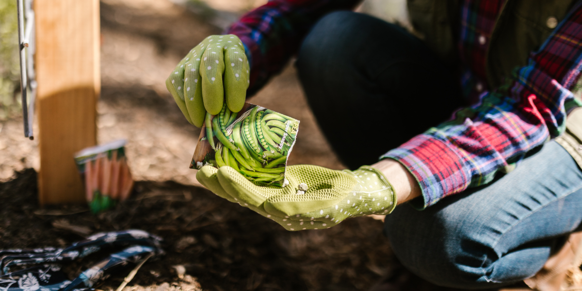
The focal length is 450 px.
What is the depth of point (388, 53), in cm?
72.4
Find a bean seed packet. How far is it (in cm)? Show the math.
Pixel: (248, 142)
Edges: (199, 140), (293, 145)
Size in pixels = sqrt((293 - 199)^2 + (145 - 140)^2) = 94 px
Real size ≈ 10.3 cm
Distance from the camera = focal length * real size / size in pixels = 450 * 10.3 / 94 = 49.3 cm
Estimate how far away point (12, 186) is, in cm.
69.2
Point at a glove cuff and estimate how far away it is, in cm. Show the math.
Pixel: (374, 191)
Edges: (360, 167), (387, 213)
Size in pixels = sqrt((387 - 360)^2 + (213 - 167)^2) = 53 px
Real size ≈ 5.8 cm
Distance from the camera = focal length * real size / size in pixels = 450 * 5.8 / 53 = 49.2 cm
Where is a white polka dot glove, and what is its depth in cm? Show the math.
Pixel: (306, 194)
Edges: (198, 180), (395, 200)
Size in pixels = sqrt((395 - 198)^2 + (200 - 180)^2) = 198 px
Real size ≈ 20.3 cm
Distance from the camera = focal length * real size / size in pixels = 450 * 20.3 / 198 = 46.1 cm
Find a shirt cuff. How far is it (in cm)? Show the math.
Pixel: (432, 168)
Edges: (404, 143), (458, 192)
Size in pixels = sqrt((458 - 404)^2 + (192 - 143)^2) = 73 px
Real size ≈ 8.3 cm
Distance from the camera = focal length * real size / size in pixels = 450 * 8.3 / 73 = 51.2 cm
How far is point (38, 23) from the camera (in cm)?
63.8
